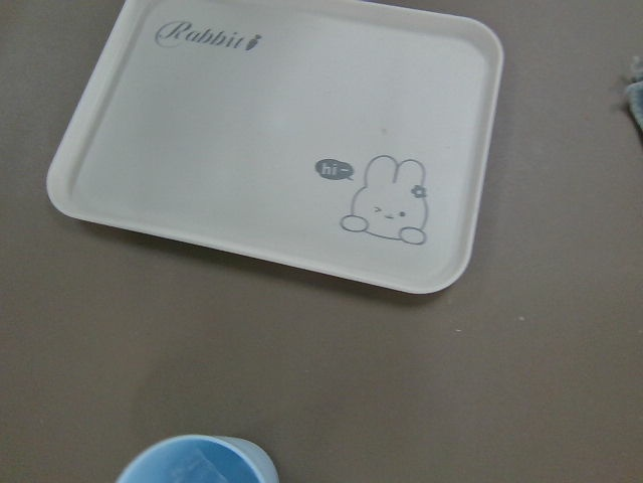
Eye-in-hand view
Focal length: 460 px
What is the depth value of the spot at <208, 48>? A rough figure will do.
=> 40 cm or so.
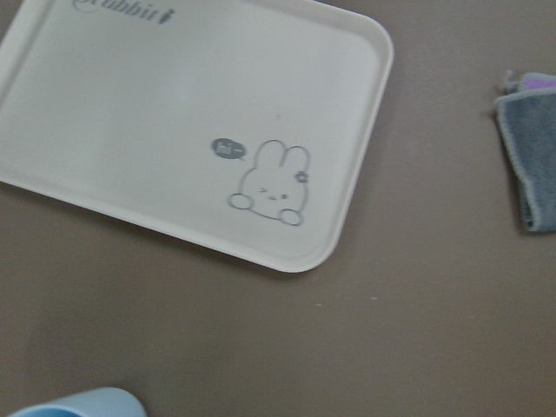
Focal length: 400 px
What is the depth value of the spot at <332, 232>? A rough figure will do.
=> 31 cm or so.
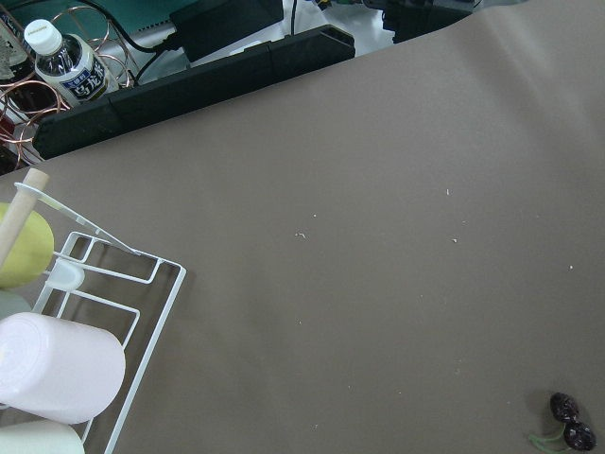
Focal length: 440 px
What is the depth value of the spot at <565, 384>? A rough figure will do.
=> 41 cm or so.
